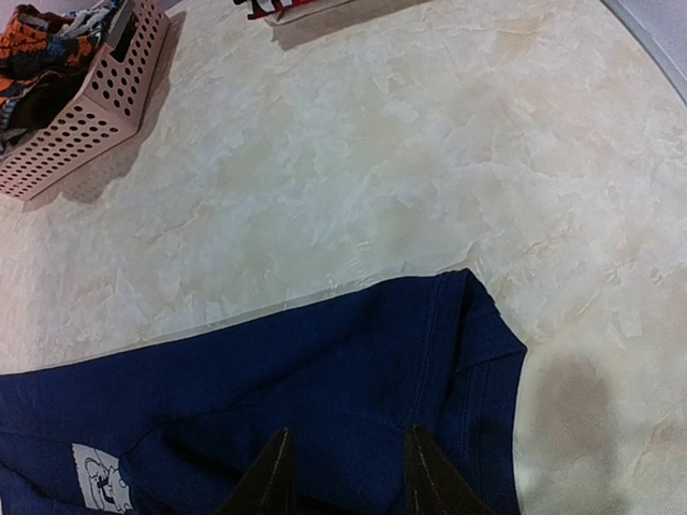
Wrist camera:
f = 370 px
If the camera turned toward the navy garment at pixel x=154, y=429 and badly overshot, from which edge of the view would the navy garment at pixel x=154, y=429 leave, right or left?
Answer:
right
To hide the part of the navy garment at pixel x=154, y=429, which half of the photo should you cover, the left or right?
Answer:
left
